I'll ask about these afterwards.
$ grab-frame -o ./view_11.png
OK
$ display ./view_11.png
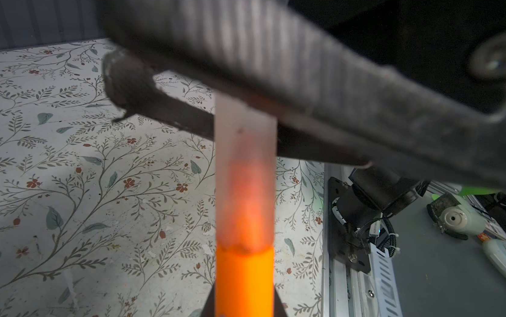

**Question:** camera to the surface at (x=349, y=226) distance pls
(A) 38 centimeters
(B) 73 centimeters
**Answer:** (A)

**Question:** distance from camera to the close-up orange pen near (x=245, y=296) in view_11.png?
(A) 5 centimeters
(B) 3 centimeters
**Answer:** (A)

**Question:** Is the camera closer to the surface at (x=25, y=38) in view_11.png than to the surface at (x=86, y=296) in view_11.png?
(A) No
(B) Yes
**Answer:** (A)

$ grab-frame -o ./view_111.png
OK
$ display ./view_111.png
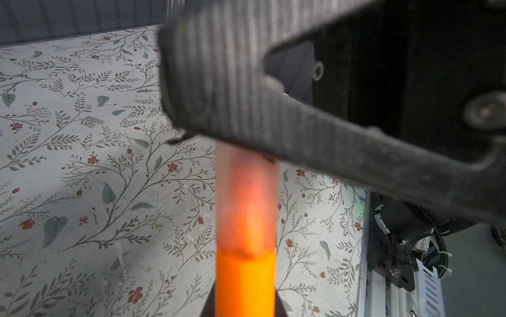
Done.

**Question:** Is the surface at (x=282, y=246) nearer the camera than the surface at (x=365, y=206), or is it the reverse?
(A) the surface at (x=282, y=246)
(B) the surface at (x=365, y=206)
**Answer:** (A)

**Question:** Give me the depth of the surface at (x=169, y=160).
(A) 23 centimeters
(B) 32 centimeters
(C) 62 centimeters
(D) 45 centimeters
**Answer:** (B)

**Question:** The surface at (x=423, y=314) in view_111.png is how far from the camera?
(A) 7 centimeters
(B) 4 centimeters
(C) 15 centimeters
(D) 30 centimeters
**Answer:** (D)

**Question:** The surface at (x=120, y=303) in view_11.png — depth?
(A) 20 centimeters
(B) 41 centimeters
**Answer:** (A)

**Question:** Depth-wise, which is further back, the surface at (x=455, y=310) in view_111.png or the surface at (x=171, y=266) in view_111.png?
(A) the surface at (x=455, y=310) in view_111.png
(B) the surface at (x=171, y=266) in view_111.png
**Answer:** (A)

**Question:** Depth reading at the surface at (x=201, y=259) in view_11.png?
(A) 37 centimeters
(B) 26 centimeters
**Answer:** (B)

